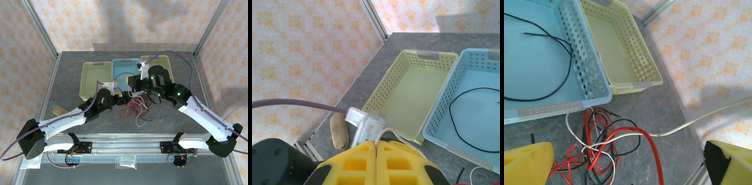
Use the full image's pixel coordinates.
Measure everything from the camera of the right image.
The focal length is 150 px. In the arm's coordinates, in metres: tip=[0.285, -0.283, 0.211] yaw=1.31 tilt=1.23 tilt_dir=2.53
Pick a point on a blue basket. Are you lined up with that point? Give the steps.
Blue basket: pixel (587, 69)
Going straight down, the gripper lands at: (530, 178)
Offset right in the picture ≈ 0.024 m
Offset up in the picture ≈ 0.192 m
Picture right, in the arm's axes = (cos(yaw), sin(yaw)) = (cos(1.31), sin(1.31)) = (0.258, 0.966)
Picture up, in the arm's axes = (-sin(yaw), cos(yaw)) = (-0.966, 0.258)
Move = offset right · picture right + offset up · picture up = 0.024 · (0.258, 0.966) + 0.192 · (-0.966, 0.258) = (-0.179, 0.073) m
Goal = tip + move = (0.285, -0.283) + (-0.179, 0.073) = (0.106, -0.210) m
Distance to move = √((-0.179)² + 0.073²) = 0.193 m
Lined up (within 0.02 m)? 0.193 ≥ 0.02, so no
